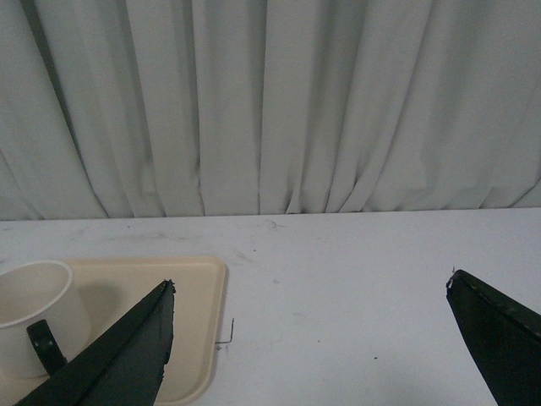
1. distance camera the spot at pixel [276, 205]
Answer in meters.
The depth is 0.613 m.
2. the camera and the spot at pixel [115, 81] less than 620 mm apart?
Yes.
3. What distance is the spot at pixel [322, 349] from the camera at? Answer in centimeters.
Looks like 38.2 cm.
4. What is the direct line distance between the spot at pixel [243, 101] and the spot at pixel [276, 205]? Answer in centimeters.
Roughly 20.0 cm.
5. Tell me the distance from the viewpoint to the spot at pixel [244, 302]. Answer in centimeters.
Its depth is about 44.4 cm.
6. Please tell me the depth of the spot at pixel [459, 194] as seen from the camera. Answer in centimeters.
The spot at pixel [459, 194] sits about 61.4 cm away.
